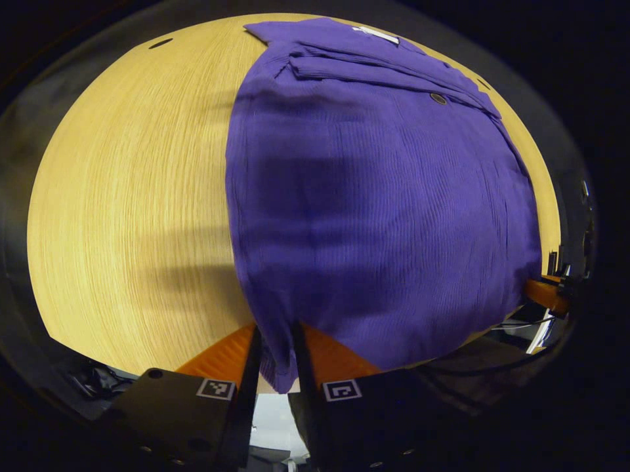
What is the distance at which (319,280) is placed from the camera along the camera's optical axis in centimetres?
13.3

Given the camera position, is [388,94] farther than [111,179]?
Yes

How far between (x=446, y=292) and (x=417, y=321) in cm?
3.6

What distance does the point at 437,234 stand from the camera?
142 millimetres

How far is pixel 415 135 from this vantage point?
142 millimetres

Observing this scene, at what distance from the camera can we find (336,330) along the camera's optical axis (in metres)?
0.133

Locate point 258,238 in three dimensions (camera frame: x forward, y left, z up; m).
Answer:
(0.127, 0.035, -0.002)

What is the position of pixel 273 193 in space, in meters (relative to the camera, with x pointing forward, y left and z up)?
(0.131, 0.026, 0.031)

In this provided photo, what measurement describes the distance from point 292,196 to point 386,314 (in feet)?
0.379

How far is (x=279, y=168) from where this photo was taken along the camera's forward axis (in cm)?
13.2

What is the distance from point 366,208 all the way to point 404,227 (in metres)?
0.032

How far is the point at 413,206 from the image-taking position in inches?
5.51

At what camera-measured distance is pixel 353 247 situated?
0.134 meters

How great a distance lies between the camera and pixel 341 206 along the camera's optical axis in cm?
13.2

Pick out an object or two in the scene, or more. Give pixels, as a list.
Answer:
- small white tag (375, 33)

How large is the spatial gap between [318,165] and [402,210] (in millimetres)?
68
